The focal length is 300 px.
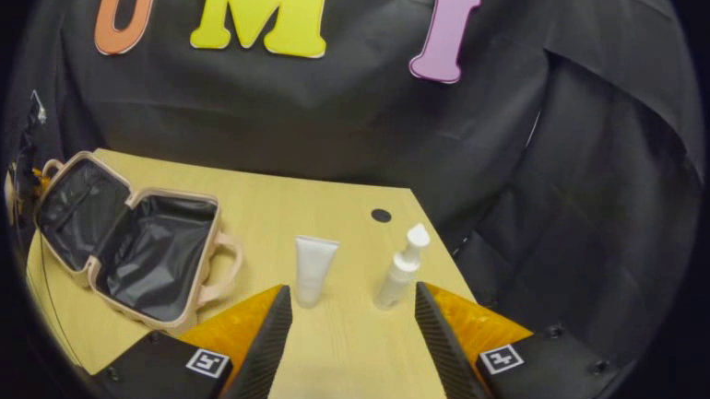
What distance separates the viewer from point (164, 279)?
427 mm

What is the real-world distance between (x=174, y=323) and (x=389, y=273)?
1.125 feet

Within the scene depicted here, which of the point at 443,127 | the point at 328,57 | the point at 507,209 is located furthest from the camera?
the point at 507,209

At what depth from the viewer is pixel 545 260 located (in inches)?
32.96

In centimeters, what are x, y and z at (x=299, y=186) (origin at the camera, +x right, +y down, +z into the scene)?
(-15.1, -3.8, 78.1)

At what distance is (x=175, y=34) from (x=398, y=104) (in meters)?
0.63

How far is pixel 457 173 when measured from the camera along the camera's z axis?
34.89 inches

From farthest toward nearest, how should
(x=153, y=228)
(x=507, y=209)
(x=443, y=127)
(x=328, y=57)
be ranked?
(x=507, y=209) → (x=443, y=127) → (x=328, y=57) → (x=153, y=228)

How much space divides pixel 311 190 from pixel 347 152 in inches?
5.96

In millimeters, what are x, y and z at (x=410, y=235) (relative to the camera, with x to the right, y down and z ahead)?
(80, 60, 413)

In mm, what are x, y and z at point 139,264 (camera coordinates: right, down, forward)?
(-408, 162, 434)

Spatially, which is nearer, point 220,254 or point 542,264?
point 220,254

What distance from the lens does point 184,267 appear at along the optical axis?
1.512ft

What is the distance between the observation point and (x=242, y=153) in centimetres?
74.0

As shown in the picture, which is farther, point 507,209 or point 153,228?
point 507,209

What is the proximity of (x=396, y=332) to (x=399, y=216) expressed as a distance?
0.37 m

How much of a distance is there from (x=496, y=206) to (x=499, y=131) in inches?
13.63

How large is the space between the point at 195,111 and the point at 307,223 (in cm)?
44.2

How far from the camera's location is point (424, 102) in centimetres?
71.1

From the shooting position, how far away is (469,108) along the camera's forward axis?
75.3 cm

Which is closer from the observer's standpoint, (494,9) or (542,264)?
(494,9)

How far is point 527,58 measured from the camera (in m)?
0.69

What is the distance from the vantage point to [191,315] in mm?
359
